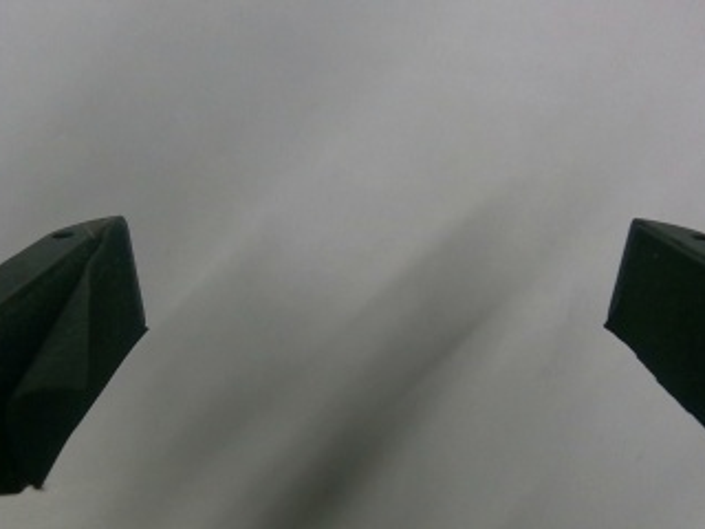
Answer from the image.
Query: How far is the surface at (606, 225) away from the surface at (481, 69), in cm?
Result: Estimated: 5.4 cm.
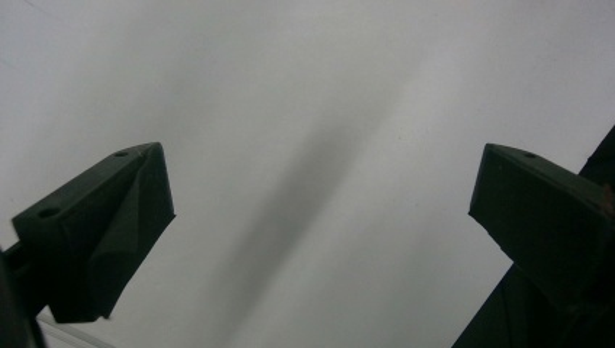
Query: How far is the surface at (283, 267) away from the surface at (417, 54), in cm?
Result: Estimated: 13.6 cm.
